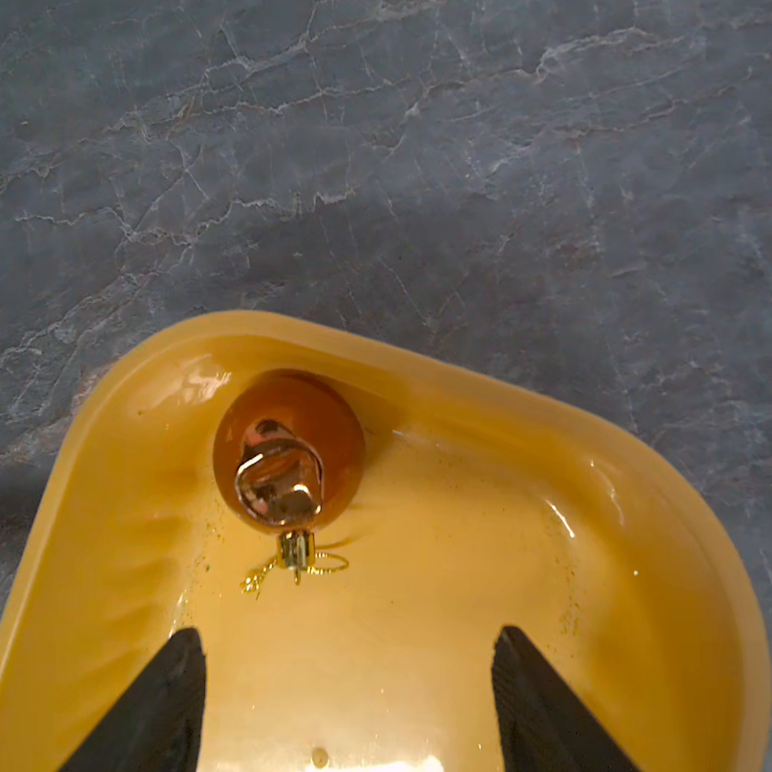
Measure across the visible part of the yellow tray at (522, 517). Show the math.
Actual span ≈ 16.4 cm
Edge pixels: (17, 577), (746, 575)
Apparent span = sqrt((746 - 17)^2 + (577 - 575)^2) = 729 px
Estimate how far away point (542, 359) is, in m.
0.168
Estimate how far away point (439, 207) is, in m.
0.181
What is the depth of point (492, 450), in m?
0.157
